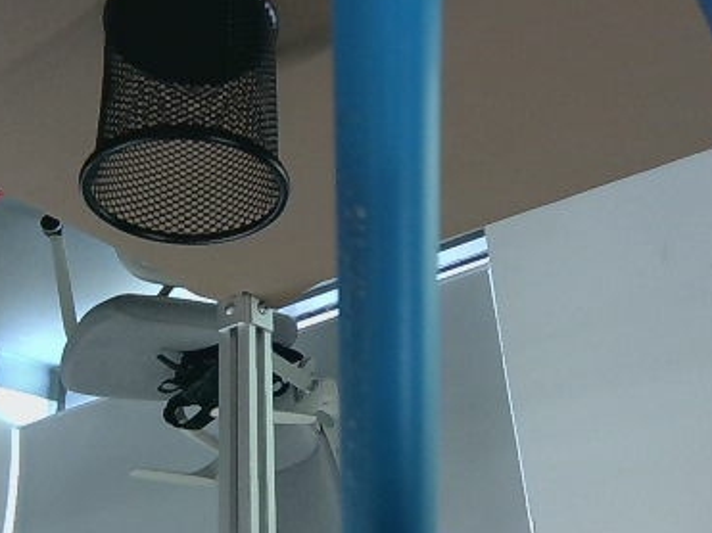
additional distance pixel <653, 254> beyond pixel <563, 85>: 125.6 centimeters
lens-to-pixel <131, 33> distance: 38.7 centimeters
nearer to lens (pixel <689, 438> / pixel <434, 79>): pixel <434, 79>
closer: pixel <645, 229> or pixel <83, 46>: pixel <83, 46>
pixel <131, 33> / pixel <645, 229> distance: 153.9 centimeters
